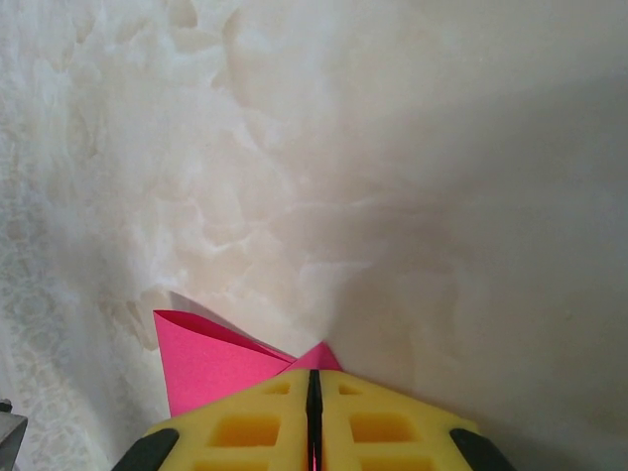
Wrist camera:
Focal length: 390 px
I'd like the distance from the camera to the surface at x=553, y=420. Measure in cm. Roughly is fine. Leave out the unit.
6

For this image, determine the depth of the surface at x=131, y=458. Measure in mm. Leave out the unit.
56

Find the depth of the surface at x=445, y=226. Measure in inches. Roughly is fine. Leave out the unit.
3

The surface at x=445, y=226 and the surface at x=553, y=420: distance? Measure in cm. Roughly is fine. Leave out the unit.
4

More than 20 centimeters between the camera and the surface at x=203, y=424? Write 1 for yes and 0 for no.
0

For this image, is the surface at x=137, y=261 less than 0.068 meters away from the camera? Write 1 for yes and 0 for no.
0

